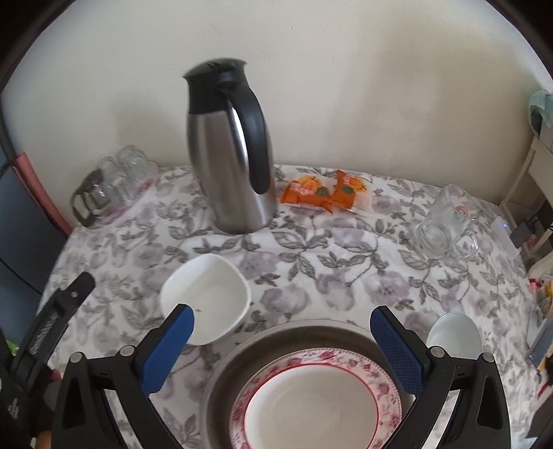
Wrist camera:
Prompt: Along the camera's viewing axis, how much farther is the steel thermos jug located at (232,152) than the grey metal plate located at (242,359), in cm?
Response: 5.0 centimeters

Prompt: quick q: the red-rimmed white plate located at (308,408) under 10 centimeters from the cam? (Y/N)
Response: N

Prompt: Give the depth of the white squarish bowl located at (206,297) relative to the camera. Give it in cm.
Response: 29.2 centimeters

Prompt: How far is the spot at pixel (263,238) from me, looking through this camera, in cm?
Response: 34.6 centimeters

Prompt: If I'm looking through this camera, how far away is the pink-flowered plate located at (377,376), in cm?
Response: 18.3 centimeters

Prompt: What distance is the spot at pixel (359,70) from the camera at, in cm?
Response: 29.3 centimeters

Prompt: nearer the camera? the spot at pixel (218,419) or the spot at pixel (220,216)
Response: the spot at pixel (218,419)

